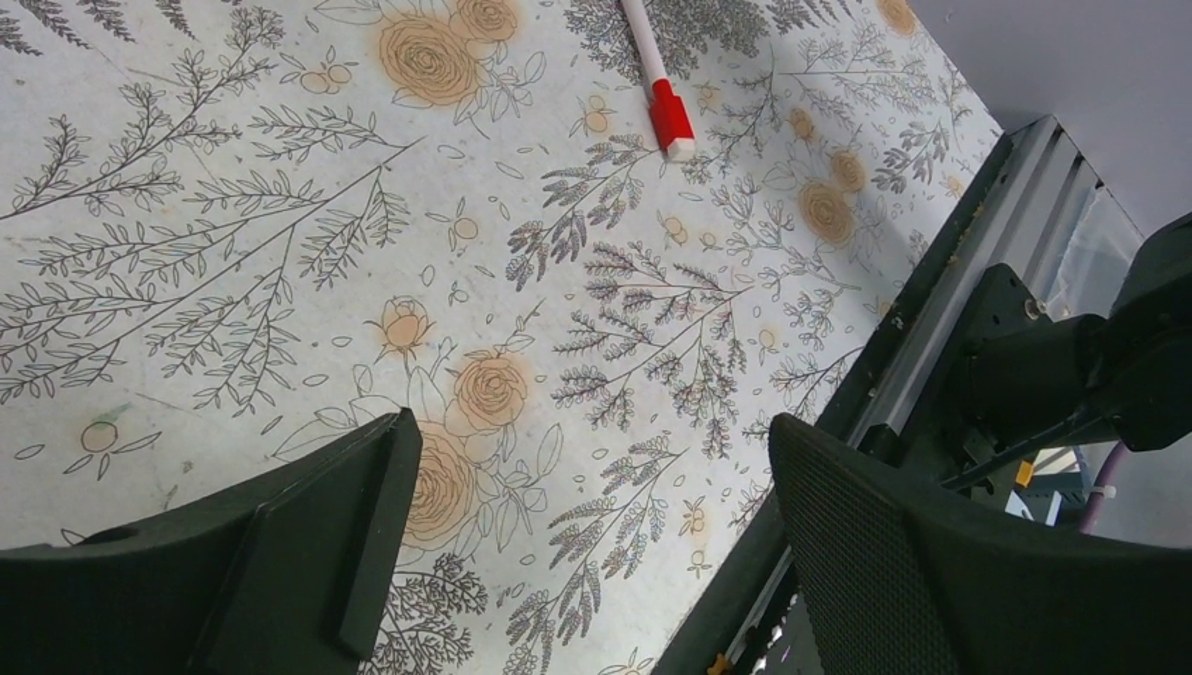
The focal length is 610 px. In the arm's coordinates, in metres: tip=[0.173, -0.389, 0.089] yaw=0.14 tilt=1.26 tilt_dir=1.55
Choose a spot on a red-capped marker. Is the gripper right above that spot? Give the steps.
Red-capped marker: pixel (668, 113)
Going straight down, the gripper lands at: (493, 464)
Gap right in the picture ≈ 0.070 m
Gap up in the picture ≈ 0.170 m
Picture right, in the arm's axes = (cos(yaw), sin(yaw)) = (cos(0.14), sin(0.14)) = (0.990, 0.140)
Picture up, in the arm's axes = (-sin(yaw), cos(yaw)) = (-0.140, 0.990)
Move = gap right × picture right + gap up × picture up = 0.070 × (0.990, 0.140) + 0.170 × (-0.140, 0.990) = (0.045, 0.178) m
Target = tip + move = (0.173, -0.389) + (0.045, 0.178) = (0.218, -0.211) m
Length of the move = √(0.045² + 0.178²) = 0.184 m
Lined up (within 0.02 m)? 0.184 ≥ 0.02, so no
